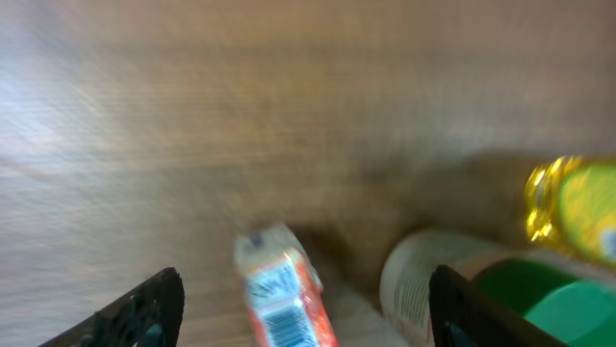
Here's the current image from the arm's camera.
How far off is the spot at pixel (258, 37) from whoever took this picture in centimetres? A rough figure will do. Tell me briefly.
Close to 15 centimeters.

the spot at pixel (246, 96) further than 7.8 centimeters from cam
yes

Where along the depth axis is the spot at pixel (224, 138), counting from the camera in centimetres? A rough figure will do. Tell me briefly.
15 centimeters, roughly.

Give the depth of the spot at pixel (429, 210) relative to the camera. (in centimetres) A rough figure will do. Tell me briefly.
18 centimeters or so.

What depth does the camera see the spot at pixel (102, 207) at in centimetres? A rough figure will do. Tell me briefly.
Roughly 14 centimeters.

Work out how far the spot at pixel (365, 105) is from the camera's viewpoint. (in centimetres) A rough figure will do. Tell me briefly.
I'd say 17 centimeters.

